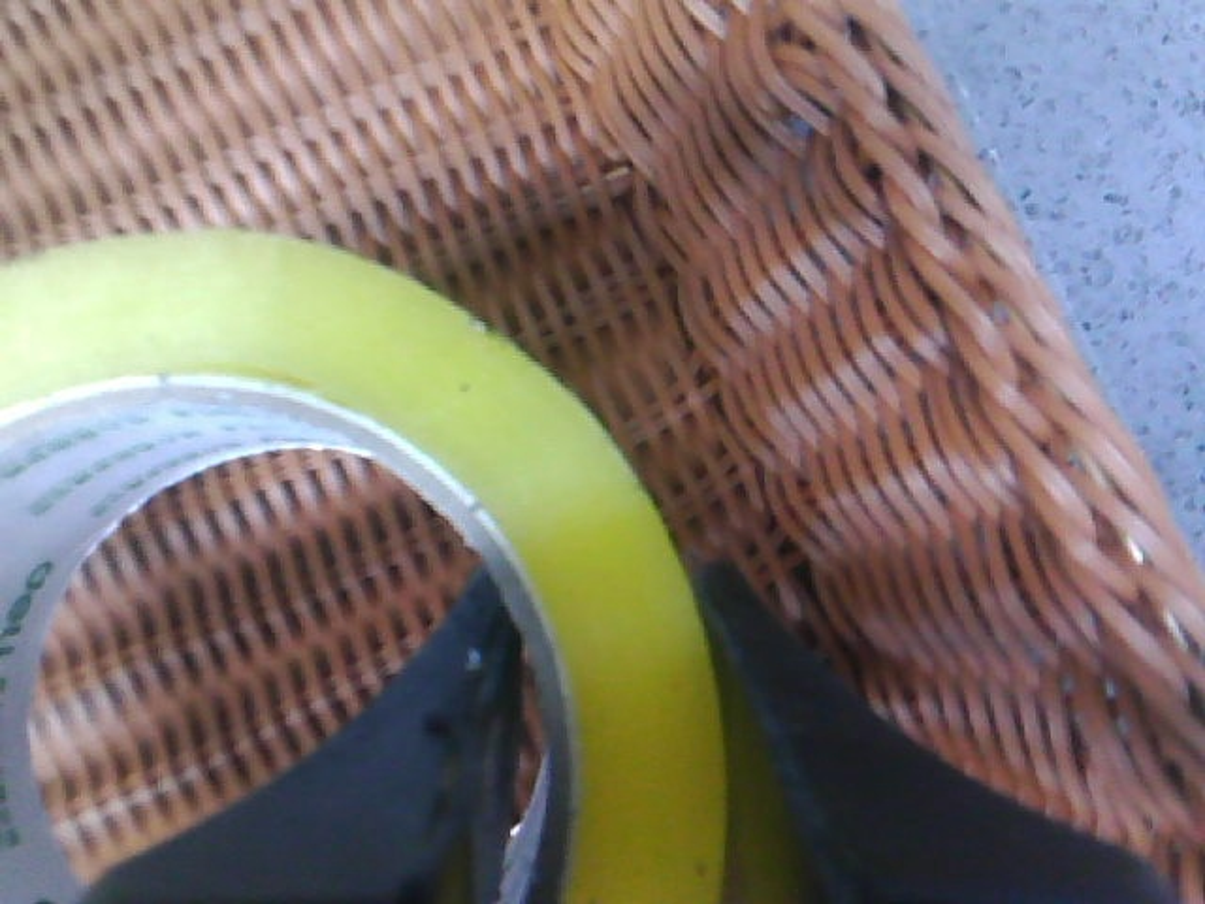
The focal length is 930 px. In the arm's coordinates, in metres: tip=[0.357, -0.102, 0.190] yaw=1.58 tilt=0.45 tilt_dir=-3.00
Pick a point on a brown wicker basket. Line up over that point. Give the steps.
Brown wicker basket: at (725, 208)
Where the gripper would land: (600, 678)
Offset right in the picture ≈ 0.019 m
Offset up in the picture ≈ 0.075 m
Picture right, in the arm's axes = (cos(yaw), sin(yaw)) = (cos(1.58), sin(1.58)) = (-0.009, 1.000)
Picture up, in the arm's axes = (-sin(yaw), cos(yaw)) = (-1.000, -0.009)
Move = offset right × picture right + offset up × picture up = 0.019 × (-0.009, 1.000) + 0.075 × (-1.000, -0.009) = (-0.075, 0.018) m
New position = tip + move = (0.357, -0.102) + (-0.075, 0.018) = (0.282, -0.084) m
Length of the move = √((-0.075)² + 0.018²) = 0.077 m
Lined up already (within 0.02 m)? 0.077 ≥ 0.02, so no
